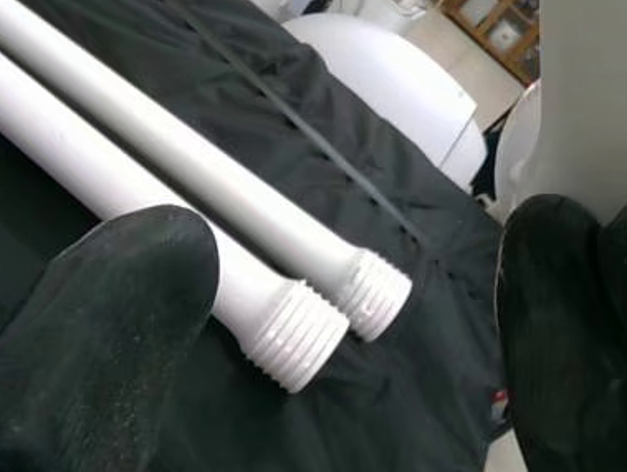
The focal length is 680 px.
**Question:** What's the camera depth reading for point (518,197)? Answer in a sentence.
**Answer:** The camera is 11.2 cm from point (518,197).

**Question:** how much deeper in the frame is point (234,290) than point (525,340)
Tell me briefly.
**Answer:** by 24.6 cm

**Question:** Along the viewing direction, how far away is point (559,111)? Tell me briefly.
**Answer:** About 10.0 cm from the camera.

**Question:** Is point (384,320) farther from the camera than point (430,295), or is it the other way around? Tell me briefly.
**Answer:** Probably point (430,295).

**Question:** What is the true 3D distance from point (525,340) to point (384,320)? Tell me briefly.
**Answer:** Around 31.3 cm, point to point.

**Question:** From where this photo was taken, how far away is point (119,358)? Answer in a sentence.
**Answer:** It's roughly 7.1 cm from the lens.

